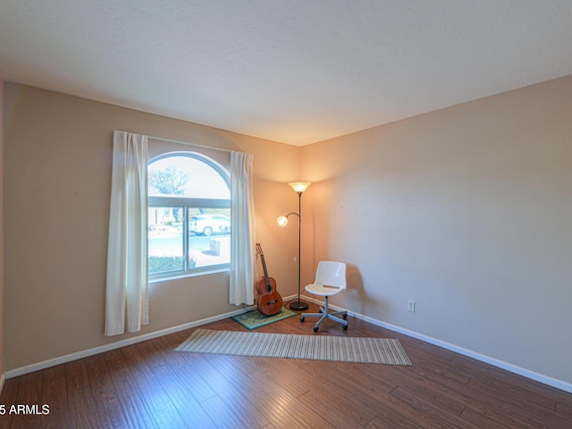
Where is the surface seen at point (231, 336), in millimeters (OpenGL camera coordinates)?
(-626, -1423, -3175)

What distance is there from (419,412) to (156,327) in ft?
9.07

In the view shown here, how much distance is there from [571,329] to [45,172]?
4719 mm

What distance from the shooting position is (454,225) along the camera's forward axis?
274 centimetres

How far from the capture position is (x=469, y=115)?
8.57 ft

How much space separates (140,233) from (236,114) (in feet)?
5.50

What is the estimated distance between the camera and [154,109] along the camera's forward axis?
120 inches

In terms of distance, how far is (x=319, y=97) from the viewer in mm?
2628

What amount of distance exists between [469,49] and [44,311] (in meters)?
4.10

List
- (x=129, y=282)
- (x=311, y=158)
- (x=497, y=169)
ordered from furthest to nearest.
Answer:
1. (x=311, y=158)
2. (x=129, y=282)
3. (x=497, y=169)

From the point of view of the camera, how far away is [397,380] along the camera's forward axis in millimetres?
2297

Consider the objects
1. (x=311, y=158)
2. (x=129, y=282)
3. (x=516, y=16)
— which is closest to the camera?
(x=516, y=16)

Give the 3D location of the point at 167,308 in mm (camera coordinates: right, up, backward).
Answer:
(-1380, -1109, -3258)

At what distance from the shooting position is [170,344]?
9.85 feet

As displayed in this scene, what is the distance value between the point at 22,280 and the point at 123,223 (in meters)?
0.88

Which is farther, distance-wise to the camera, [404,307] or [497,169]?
[404,307]

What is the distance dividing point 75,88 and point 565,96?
422cm

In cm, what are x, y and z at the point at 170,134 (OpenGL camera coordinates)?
(-135, 95, -326)

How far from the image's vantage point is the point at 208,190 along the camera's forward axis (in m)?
3.66

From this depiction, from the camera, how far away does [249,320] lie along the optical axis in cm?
360

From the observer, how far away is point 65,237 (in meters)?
2.68

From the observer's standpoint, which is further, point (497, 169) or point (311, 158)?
point (311, 158)
